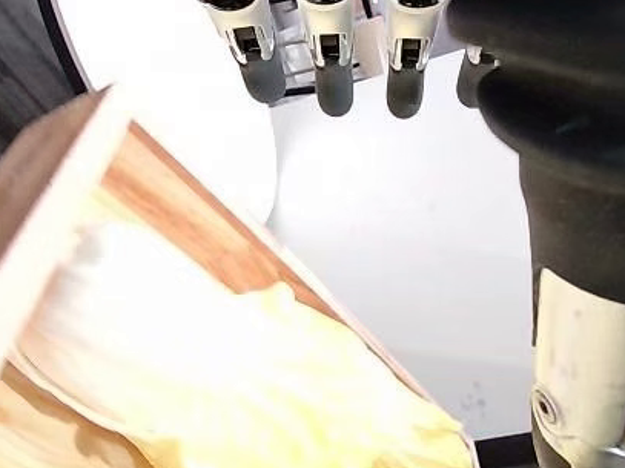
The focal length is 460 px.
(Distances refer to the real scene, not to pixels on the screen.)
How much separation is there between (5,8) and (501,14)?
48.29 inches

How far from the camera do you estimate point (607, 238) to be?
0.066 metres

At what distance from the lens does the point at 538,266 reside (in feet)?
0.271

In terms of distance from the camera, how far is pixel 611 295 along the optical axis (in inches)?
2.87

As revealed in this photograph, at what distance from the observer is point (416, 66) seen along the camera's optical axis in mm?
171

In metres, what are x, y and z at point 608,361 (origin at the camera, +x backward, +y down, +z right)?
(-0.084, 0.025, 0.058)

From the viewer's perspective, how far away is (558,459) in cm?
11.7

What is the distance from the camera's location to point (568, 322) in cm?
8.5

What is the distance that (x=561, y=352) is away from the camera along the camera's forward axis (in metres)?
0.091

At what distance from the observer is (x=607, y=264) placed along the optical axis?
7.0 cm

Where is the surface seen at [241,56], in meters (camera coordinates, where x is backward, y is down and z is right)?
(-0.164, -0.062, -0.024)

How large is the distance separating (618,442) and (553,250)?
59mm

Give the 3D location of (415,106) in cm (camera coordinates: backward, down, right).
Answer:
(-19.1, -5.4, 4.4)

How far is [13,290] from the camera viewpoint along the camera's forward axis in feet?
0.511
